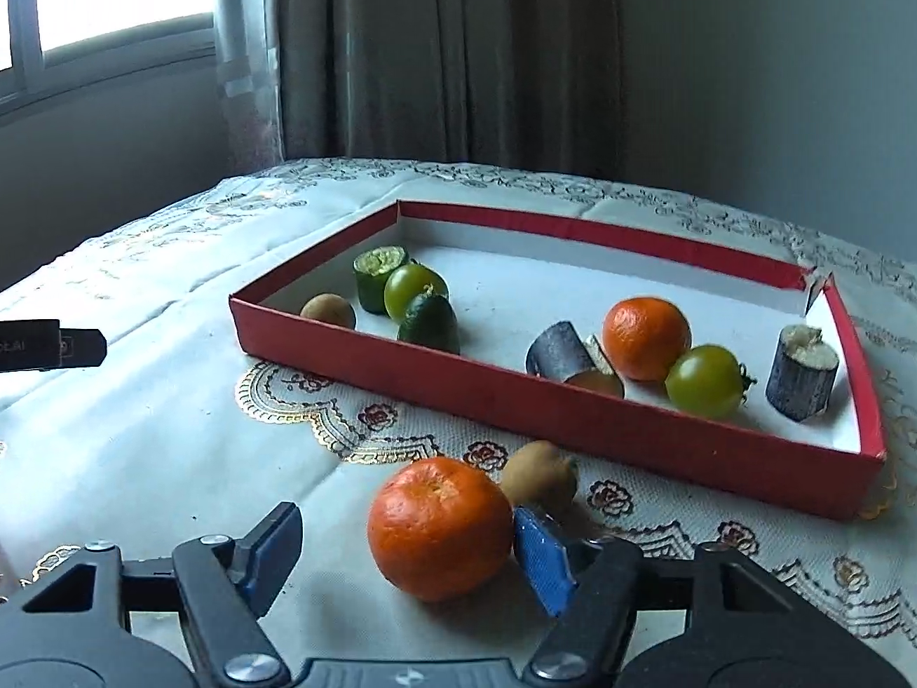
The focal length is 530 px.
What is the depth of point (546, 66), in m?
0.988
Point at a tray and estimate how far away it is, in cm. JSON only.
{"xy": [519, 273], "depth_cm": 33.7}
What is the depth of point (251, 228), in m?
0.465
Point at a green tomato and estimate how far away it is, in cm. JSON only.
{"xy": [706, 384], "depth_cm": 19.5}
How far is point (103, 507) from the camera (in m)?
0.188
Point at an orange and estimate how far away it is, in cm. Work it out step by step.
Position in the image: (441, 523)
Opposite edges: (383, 574), (496, 483)
Size in the image = √((496 − 383)² + (574 − 483)²) = 145 px
Actual size ≈ 4.2 cm
Depth = focal length × actual size / size in the image = 530 × 4.2 / 145 = 15.4 cm
